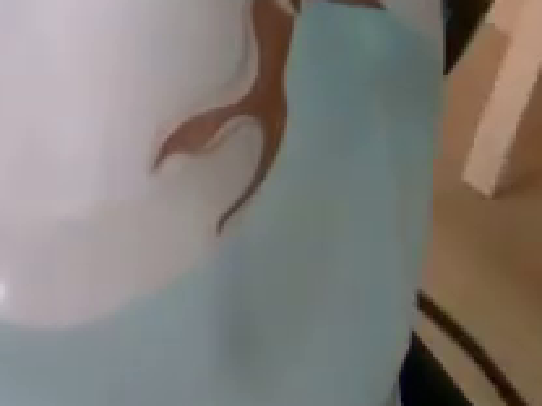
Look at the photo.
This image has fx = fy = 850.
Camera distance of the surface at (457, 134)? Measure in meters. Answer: 0.505 m
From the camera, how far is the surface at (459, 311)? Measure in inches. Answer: 16.5 in
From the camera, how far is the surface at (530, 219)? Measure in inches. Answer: 18.3 in
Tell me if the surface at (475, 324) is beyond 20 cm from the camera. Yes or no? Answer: Yes
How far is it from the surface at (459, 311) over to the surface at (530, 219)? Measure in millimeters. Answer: 73 mm
